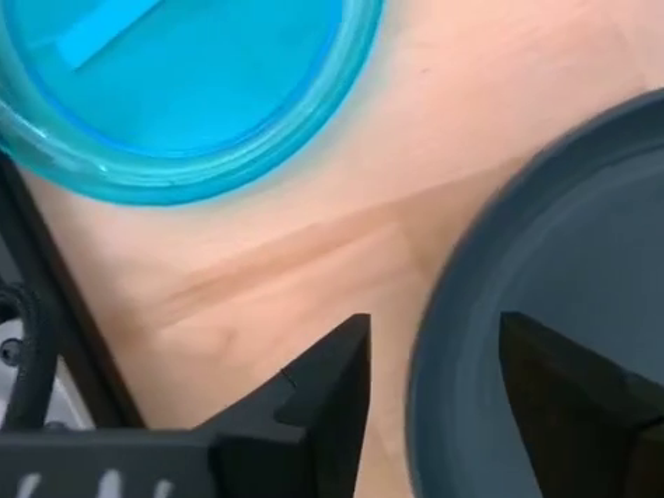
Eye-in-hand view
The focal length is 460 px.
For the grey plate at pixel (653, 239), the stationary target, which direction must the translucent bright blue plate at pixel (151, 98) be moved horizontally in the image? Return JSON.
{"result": "right"}
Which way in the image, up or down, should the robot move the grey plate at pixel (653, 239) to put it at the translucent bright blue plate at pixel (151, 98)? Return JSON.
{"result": "up"}
